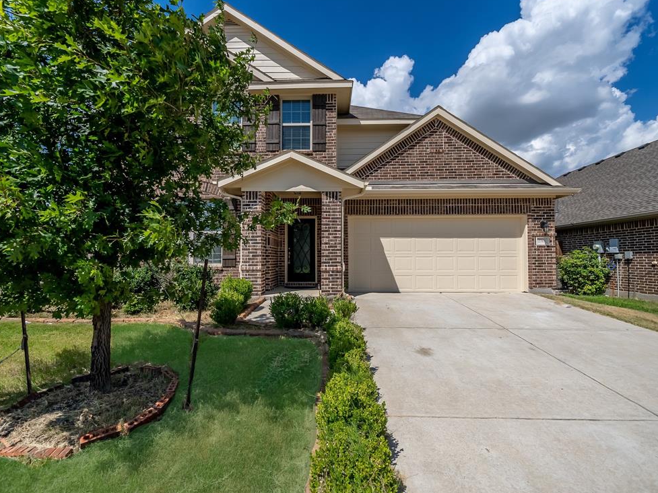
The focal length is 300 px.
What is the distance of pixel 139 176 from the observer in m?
2.99

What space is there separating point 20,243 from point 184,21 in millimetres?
2310

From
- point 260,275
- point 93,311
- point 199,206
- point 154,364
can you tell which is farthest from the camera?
point 260,275

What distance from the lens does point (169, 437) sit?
9.05 ft

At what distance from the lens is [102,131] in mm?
2819

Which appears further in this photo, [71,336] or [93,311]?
[71,336]

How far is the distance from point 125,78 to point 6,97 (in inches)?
40.1

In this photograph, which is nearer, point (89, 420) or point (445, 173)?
point (89, 420)

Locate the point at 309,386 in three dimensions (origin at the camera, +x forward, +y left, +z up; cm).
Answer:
(369, 24, -170)

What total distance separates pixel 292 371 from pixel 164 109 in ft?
10.7

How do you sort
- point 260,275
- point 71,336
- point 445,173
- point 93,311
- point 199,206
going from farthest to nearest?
point 445,173 > point 260,275 > point 71,336 > point 199,206 > point 93,311

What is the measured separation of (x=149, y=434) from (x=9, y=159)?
2615 mm

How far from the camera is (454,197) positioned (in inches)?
392

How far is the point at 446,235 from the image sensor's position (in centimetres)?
1016

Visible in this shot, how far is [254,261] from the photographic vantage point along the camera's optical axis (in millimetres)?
8468

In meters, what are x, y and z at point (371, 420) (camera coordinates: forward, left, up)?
(2.50, -0.35, -1.43)

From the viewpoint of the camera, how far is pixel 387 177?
10510mm

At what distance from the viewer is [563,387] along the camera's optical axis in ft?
12.4

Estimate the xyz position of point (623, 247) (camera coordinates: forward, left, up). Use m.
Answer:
(10.20, -9.76, -0.03)

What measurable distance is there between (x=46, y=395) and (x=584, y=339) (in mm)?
8129

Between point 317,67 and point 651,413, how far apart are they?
37.1ft

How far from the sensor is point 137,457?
8.28 ft

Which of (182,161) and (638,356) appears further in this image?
(638,356)
